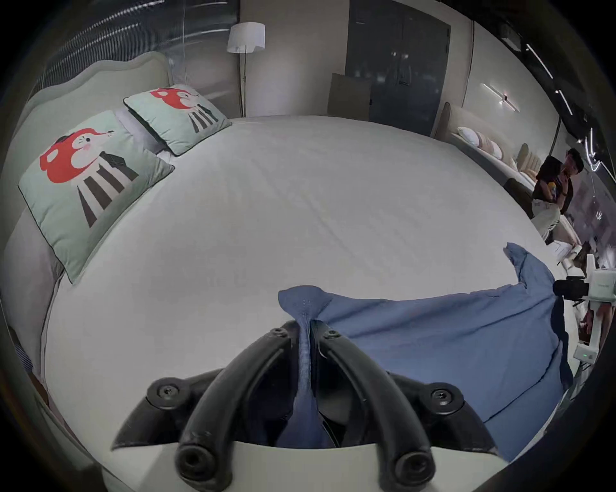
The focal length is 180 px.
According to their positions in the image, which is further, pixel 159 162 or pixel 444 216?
pixel 159 162

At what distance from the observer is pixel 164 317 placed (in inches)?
6.40

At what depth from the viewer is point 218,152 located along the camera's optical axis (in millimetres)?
479

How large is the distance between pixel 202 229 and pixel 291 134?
1.684 ft

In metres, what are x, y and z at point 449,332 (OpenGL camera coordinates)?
(0.155, -0.095, -0.147)

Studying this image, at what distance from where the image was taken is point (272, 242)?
0.244 meters

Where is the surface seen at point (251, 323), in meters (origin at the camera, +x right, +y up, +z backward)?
(-0.059, -0.081, -0.172)

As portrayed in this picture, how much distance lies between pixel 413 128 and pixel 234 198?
2955mm

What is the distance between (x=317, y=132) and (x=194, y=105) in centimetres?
55.9

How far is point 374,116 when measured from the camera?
2.027 metres

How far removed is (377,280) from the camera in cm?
20.9

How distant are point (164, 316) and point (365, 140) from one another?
0.741 m

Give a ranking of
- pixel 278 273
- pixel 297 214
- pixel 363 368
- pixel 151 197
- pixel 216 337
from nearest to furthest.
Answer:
1. pixel 363 368
2. pixel 216 337
3. pixel 278 273
4. pixel 297 214
5. pixel 151 197

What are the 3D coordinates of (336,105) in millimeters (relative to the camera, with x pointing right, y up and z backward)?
(257, 1283, -1333)

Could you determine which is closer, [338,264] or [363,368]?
[363,368]

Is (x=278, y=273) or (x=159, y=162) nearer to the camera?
(x=278, y=273)

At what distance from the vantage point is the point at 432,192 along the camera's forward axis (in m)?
0.360

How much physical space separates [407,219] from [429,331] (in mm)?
199

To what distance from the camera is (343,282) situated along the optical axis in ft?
0.682

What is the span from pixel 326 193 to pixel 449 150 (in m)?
0.990

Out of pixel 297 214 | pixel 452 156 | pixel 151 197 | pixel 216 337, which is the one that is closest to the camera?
pixel 216 337

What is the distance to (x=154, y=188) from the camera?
0.349 meters

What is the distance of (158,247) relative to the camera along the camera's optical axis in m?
0.229
